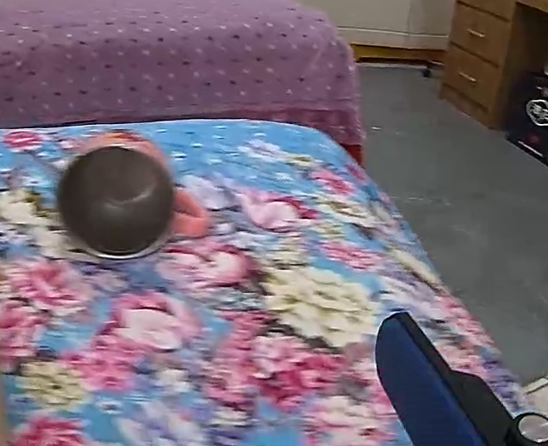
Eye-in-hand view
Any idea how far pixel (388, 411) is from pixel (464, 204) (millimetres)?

1367

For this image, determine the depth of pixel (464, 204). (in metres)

1.503

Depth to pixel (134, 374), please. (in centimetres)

24.8

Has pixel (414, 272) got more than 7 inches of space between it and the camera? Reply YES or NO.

YES

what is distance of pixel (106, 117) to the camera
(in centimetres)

97.4

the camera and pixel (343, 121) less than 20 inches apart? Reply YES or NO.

NO

